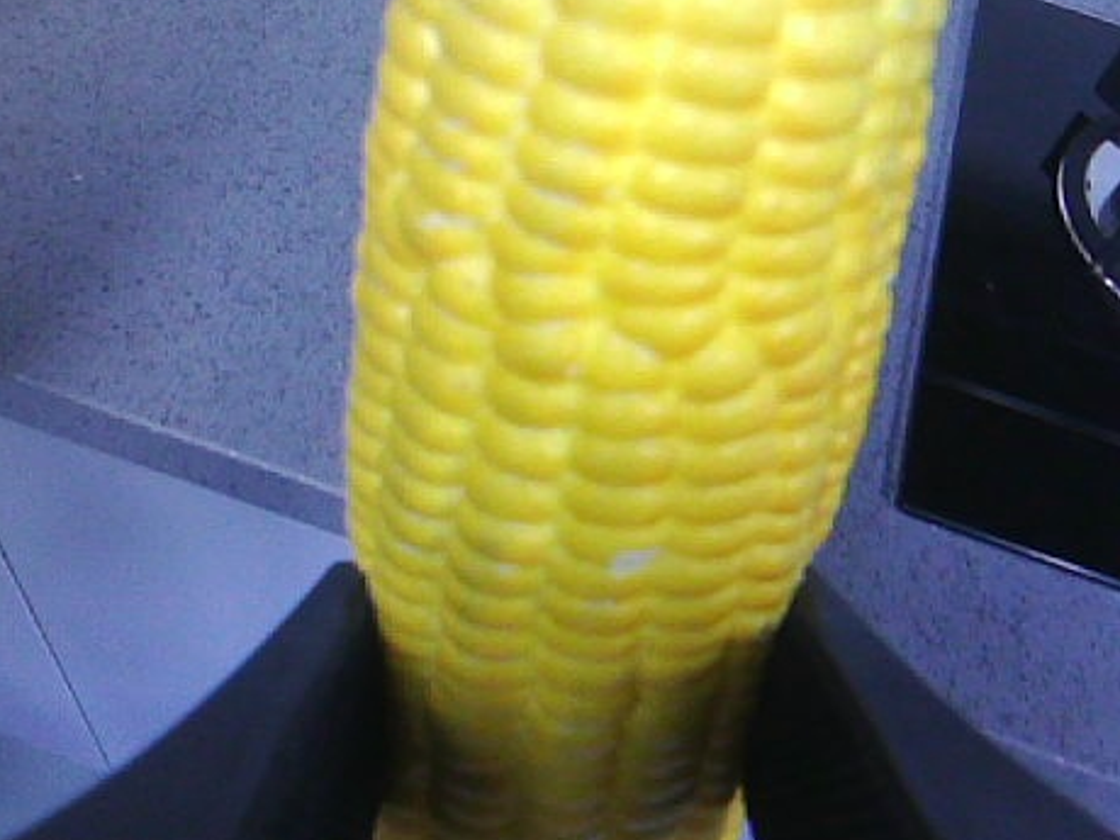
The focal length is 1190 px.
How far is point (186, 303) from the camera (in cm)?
49.3
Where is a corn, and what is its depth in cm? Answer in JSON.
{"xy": [644, 147], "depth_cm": 7.9}
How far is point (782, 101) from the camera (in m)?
0.079
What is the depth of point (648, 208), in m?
0.081
